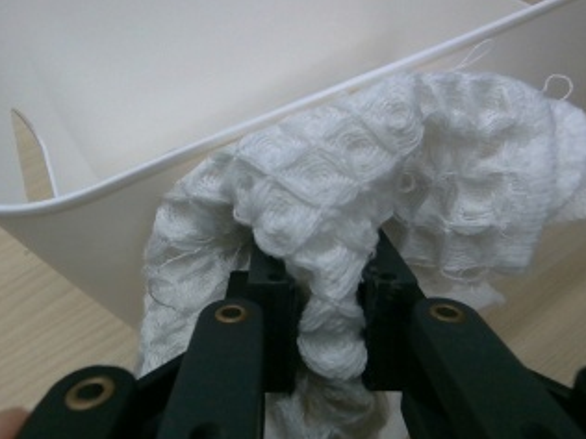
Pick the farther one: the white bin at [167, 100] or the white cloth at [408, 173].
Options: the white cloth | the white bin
the white bin
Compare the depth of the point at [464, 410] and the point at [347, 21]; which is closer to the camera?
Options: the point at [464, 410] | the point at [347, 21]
the point at [464, 410]
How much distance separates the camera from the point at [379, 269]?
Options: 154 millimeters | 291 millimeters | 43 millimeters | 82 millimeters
82 millimeters
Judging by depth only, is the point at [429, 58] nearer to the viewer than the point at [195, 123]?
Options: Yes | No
Yes
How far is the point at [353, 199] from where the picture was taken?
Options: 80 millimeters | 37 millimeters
80 millimeters
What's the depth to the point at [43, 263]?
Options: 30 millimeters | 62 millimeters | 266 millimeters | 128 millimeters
266 millimeters
